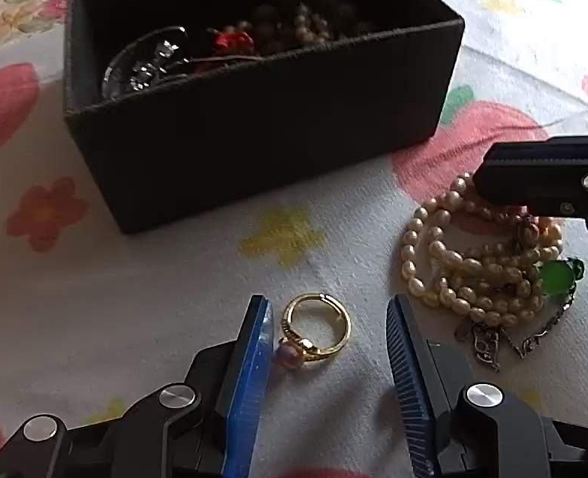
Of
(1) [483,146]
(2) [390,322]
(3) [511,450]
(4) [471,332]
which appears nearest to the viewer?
(3) [511,450]

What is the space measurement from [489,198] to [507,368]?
63mm

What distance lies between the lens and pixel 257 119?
134 millimetres

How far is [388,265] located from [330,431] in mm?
57

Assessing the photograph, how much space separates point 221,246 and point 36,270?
7.0cm

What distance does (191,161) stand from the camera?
0.453 ft

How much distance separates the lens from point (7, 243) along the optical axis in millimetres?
154

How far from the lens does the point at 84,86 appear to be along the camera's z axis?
14.0 cm

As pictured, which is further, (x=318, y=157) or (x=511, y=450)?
(x=318, y=157)

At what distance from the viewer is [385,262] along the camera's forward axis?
0.149 metres

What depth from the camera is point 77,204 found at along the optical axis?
0.539 ft

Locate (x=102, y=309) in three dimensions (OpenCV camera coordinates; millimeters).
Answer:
(-62, 24, 141)

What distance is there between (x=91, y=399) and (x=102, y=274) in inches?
1.70

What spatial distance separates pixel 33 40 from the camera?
234mm

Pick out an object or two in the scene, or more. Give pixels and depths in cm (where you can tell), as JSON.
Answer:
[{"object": "gold ring", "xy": [317, 329]}, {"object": "black box", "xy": [257, 101], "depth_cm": 12.9}]

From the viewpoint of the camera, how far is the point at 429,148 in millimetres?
177

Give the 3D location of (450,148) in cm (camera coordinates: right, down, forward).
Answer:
(6.3, -3.6, 17.7)

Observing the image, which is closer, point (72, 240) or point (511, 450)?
point (511, 450)
